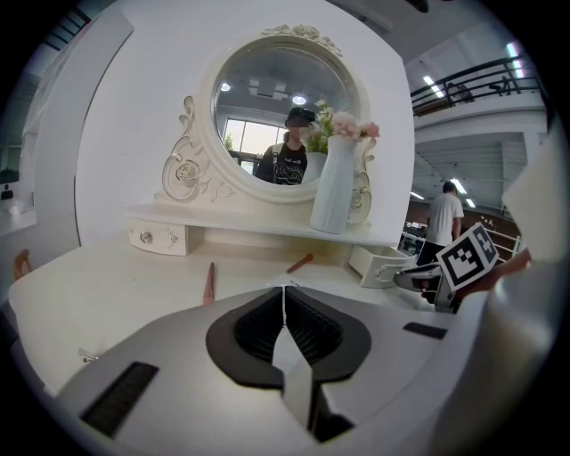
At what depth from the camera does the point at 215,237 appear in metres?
0.356

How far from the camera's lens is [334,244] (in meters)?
0.376

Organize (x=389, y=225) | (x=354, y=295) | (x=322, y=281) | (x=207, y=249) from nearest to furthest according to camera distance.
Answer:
(x=354, y=295), (x=322, y=281), (x=207, y=249), (x=389, y=225)

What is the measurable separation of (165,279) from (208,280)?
0.078 metres

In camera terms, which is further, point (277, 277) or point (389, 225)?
point (389, 225)

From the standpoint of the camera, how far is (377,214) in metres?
0.450

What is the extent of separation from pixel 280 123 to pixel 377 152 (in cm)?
35.4

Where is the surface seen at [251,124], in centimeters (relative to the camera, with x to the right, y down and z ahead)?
(-9.2, -29.0, 32.9)

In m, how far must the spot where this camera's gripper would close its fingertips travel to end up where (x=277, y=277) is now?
0.154

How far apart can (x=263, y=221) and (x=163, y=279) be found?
0.231 m

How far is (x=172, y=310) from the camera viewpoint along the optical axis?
0.126 m

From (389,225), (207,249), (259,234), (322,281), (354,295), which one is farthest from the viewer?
(389,225)

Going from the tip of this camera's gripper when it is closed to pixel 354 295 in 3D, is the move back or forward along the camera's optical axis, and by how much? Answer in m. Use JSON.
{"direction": "forward", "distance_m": 0.116}

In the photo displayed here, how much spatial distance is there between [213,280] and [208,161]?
0.970 feet

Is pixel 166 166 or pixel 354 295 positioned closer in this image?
pixel 354 295

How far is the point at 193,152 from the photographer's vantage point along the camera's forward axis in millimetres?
295

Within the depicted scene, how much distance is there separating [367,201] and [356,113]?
1.000ft

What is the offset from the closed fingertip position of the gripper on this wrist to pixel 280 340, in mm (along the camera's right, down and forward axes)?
(-11, 81, 17)

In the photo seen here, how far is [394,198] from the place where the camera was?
18.20 inches

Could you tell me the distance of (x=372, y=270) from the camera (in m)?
0.241

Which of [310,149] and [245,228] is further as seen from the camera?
[310,149]

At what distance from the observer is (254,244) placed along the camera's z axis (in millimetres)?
380

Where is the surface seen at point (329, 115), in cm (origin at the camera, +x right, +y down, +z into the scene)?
(11.3, -26.6, 26.3)

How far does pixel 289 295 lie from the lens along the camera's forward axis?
93 mm

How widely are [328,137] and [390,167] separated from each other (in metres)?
0.336

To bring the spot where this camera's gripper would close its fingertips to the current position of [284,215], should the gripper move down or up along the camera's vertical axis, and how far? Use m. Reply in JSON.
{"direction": "up", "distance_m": 0.081}

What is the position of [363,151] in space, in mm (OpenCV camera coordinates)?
(258, -234, 363)
